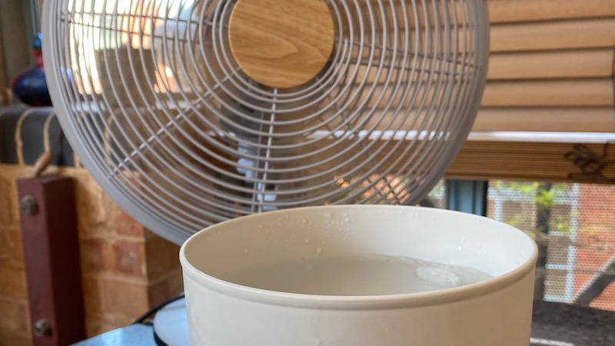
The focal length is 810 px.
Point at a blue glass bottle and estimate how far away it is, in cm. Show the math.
Location: (33, 80)
Edge pixels: (31, 104), (38, 33)
Size in pixels = √((38 - 31)² + (104 - 33)²) = 71 px
Actual size ≈ 13.0 cm
Distance from the camera = focal length · actual size / size in pixels = 810 · 13.0 / 71 = 148.3 cm
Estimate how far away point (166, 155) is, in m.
1.05
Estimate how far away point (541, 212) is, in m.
1.55
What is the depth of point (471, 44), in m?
1.02
